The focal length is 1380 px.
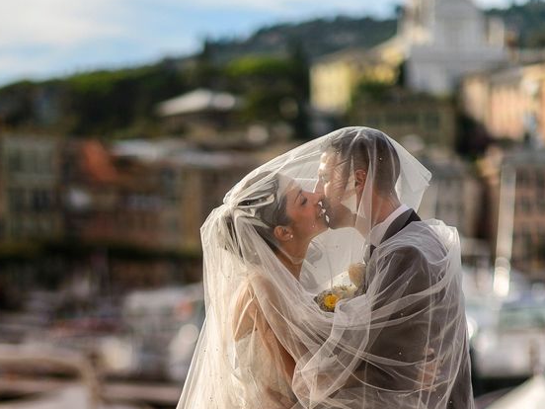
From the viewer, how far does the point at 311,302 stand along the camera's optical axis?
2250 millimetres

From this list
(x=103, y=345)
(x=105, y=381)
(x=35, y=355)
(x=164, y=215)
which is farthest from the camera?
(x=164, y=215)

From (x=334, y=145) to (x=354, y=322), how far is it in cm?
29

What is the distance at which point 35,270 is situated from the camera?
5475 cm

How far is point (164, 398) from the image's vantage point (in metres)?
10.6

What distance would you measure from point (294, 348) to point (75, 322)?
40025mm

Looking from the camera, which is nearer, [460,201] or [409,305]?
[409,305]

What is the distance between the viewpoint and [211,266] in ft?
7.82

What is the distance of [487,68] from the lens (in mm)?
75986

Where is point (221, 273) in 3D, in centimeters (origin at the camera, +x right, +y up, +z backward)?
(-9, -12, -236)

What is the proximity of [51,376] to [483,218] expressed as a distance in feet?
148

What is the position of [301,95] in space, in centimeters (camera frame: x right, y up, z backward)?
(165, 618, -7843)

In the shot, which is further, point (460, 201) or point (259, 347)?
point (460, 201)

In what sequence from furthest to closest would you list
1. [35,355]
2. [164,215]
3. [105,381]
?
[164,215]
[105,381]
[35,355]

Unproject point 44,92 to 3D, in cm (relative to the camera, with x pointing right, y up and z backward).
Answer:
(-1181, 582, -7163)

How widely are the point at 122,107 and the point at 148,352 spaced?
52.8 metres

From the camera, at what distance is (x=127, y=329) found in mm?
35758

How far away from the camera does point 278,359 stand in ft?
7.39

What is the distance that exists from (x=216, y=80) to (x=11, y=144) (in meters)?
23.8

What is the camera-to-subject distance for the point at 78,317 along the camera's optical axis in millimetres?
46851

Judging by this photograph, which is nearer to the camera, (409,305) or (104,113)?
(409,305)

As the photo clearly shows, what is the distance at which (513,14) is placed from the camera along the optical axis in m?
53.6

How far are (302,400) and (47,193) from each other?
57.8 m
